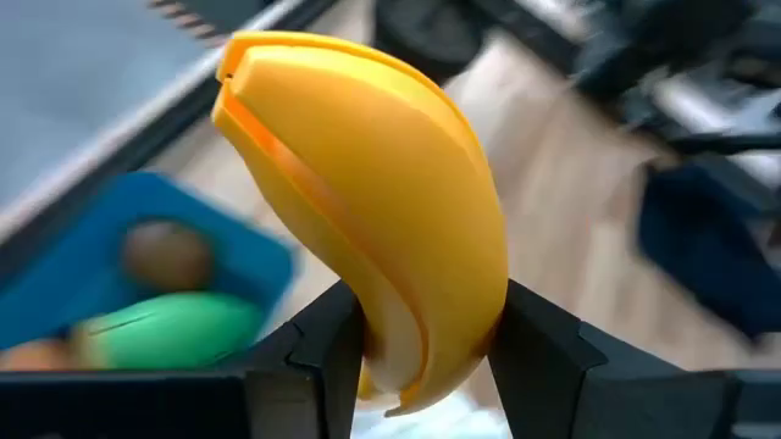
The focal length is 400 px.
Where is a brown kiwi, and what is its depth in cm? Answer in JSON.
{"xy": [165, 251], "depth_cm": 25.4}
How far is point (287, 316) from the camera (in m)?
0.310
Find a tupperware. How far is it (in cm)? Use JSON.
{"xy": [111, 261], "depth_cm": 27.4}
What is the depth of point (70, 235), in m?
0.225
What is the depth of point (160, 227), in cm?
25.9
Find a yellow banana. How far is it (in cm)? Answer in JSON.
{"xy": [380, 207], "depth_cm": 6.6}
